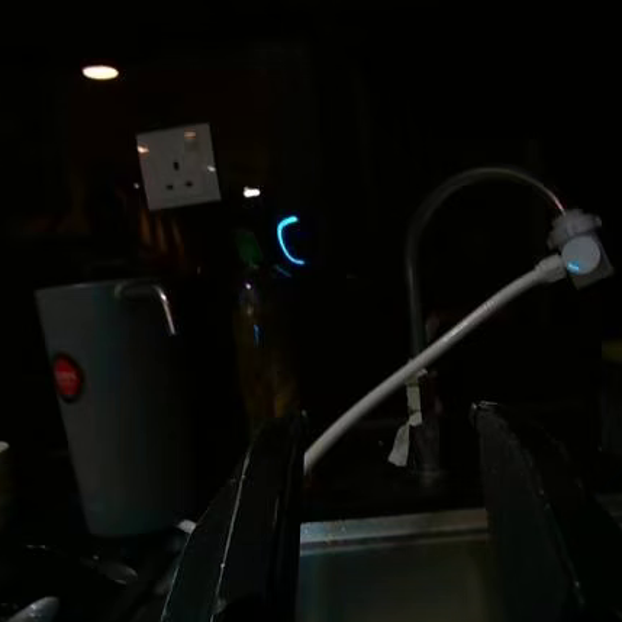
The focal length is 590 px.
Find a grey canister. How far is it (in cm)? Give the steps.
Location: (109, 332)
Endpoints: (99, 283), (154, 529)
Apparent size = √((154 − 99)² + (529 − 283)²) = 252 px
Physical size ≈ 23.5 cm
Distance = focal length × physical size ÷ apparent size = 590 × 23.5 ÷ 252 = 55.0 cm
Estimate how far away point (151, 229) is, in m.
0.65
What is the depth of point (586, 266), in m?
0.46
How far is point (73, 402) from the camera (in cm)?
53.9
